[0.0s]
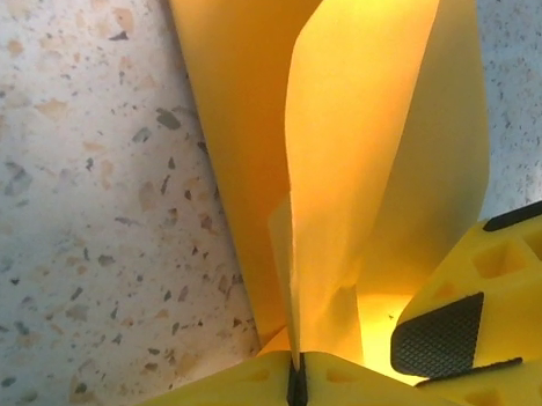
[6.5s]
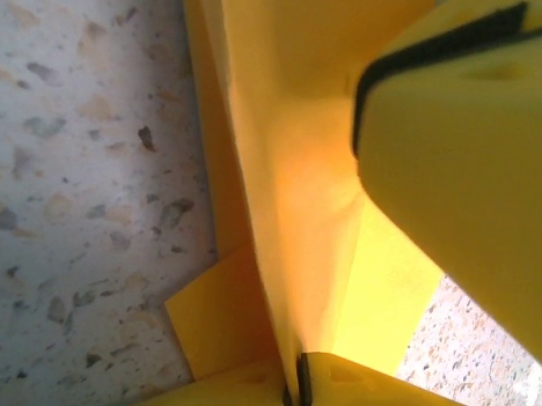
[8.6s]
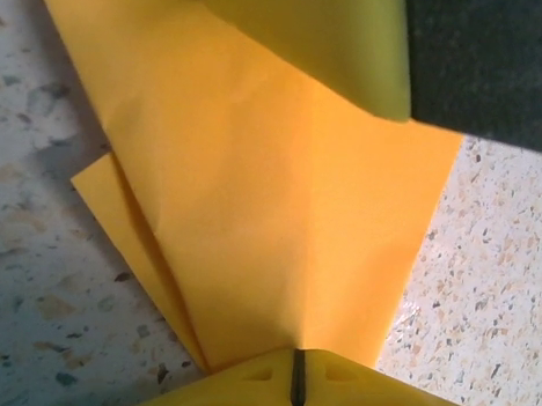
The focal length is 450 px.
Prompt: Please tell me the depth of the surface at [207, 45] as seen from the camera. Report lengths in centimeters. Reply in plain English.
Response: I'd say 7.0 centimetres.

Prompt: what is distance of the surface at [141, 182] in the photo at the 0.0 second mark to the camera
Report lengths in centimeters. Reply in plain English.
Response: Somewhere near 8.4 centimetres.

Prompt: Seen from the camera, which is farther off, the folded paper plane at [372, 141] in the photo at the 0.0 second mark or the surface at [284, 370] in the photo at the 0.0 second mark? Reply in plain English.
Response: The folded paper plane at [372, 141] in the photo at the 0.0 second mark, it's more distant.

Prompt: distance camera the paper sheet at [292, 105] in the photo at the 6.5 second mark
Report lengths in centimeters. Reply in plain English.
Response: The paper sheet at [292, 105] in the photo at the 6.5 second mark sits about 7.7 centimetres away.

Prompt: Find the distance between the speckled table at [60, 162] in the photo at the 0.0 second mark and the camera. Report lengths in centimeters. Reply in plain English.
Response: That's 7.5 centimetres.

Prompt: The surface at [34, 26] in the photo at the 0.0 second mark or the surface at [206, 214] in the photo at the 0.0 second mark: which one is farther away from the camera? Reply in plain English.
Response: The surface at [206, 214] in the photo at the 0.0 second mark sits farther back.

